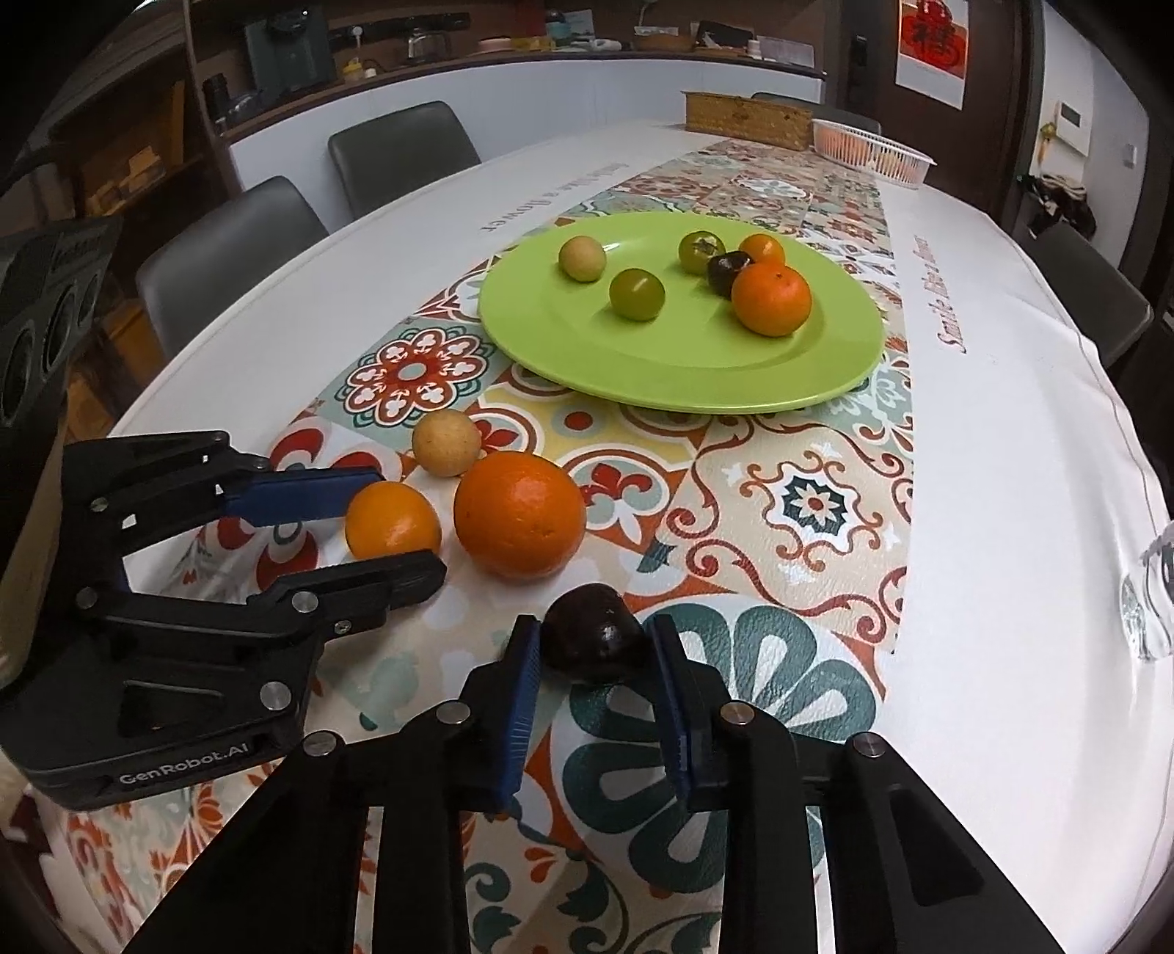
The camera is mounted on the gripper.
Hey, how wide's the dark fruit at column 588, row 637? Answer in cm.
2.5
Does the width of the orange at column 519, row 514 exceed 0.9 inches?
Yes.
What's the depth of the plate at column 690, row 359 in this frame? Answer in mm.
194
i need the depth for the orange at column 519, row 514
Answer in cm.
11.9
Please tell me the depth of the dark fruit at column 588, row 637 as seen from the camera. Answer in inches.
4.3
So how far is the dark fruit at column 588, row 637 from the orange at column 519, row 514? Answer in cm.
3.7
